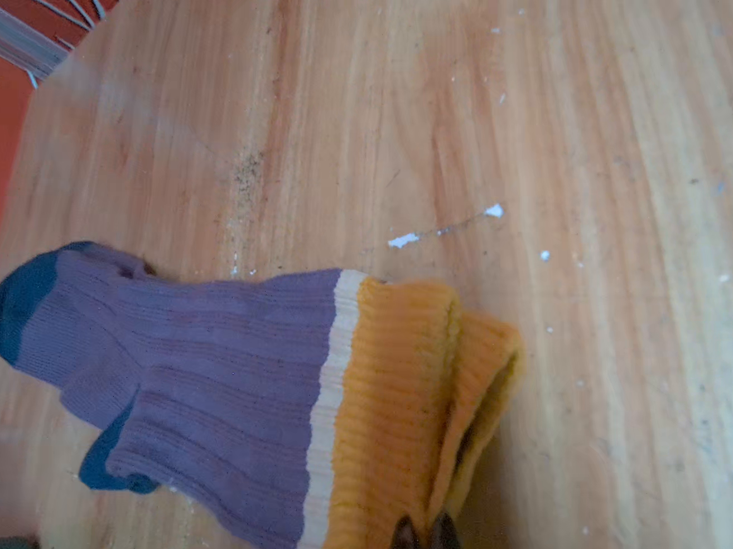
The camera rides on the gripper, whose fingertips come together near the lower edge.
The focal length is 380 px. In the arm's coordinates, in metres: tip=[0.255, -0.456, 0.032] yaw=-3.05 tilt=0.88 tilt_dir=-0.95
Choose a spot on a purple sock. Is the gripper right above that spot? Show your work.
Purple sock: pixel (200, 376)
Spot straight below the gripper: (441, 526)
Gap right in the picture: about -0.105 m
Gap up in the picture: about 0.046 m
Picture right, in the arm's axes = (cos(yaw), sin(yaw)) = (cos(-3.05), sin(-3.05)) = (-0.996, -0.091)
Picture up, in the arm's axes = (-sin(yaw), cos(yaw)) = (0.091, -0.996)
Move = gap right * picture right + gap up * picture up = -0.105 * (-0.996, -0.091) + 0.046 * (0.091, -0.996) = (0.109, -0.036) m
Target = tip + move = (0.255, -0.456) + (0.109, -0.036) = (0.364, -0.492) m
Distance to move = sqrt(0.109^2 + (-0.036)^2) = 0.115 m
Lined up (within 0.02 m)? 0.115 >= 0.02, so no
